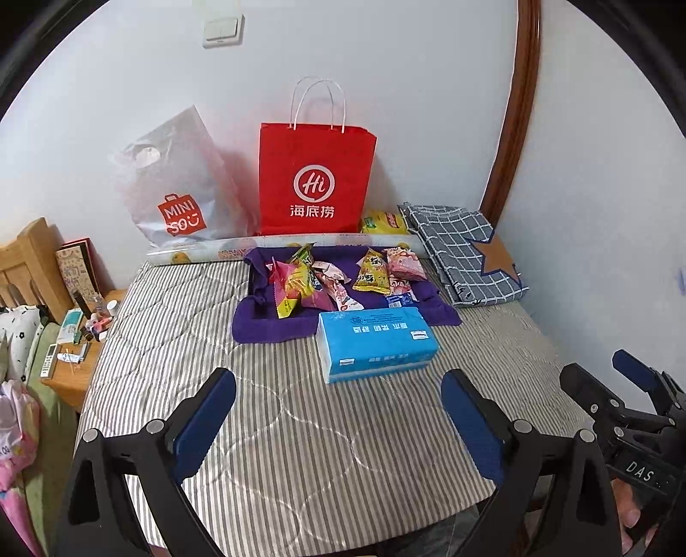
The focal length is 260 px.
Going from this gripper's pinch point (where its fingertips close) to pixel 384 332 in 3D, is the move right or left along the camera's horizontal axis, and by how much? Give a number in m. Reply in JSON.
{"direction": "right", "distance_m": 0.061}

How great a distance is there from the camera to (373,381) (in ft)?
1.17

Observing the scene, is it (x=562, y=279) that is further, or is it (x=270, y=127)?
(x=562, y=279)

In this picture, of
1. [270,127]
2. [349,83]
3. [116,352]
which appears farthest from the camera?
[349,83]

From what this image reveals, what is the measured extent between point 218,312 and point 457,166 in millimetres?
719

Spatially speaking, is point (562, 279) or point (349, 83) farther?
point (562, 279)

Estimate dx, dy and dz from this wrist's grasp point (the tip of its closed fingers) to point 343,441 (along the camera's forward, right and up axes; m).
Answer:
(0.153, 0.005, -0.137)

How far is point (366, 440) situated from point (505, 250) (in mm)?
598

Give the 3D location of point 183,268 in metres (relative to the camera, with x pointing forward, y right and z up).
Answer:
(0.490, -0.330, 0.062)

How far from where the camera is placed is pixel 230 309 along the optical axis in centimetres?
42.4

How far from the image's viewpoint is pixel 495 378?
37.1 centimetres

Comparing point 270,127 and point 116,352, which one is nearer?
point 116,352

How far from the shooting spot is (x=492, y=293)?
51.6 cm

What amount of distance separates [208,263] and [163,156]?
9.85 inches

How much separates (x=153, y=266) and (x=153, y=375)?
0.29 meters

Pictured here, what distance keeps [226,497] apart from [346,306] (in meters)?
0.34

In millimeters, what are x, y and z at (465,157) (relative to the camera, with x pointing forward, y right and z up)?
(624, 370, 410)

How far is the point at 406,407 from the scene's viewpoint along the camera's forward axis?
0.32 meters

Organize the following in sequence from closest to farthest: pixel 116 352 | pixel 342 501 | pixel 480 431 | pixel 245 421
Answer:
1. pixel 480 431
2. pixel 342 501
3. pixel 245 421
4. pixel 116 352

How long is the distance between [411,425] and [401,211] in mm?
547

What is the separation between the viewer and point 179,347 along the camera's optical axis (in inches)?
13.68

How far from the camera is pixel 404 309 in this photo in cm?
38.9

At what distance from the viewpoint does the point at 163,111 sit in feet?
1.27

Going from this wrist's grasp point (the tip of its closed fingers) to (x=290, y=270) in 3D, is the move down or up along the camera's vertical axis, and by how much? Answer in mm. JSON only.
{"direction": "up", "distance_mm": 78}

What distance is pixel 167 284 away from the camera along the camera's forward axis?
44.7 cm

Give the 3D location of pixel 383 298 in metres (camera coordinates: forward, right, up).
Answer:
(0.481, 0.083, -0.002)

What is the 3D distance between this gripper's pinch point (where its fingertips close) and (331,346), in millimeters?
193
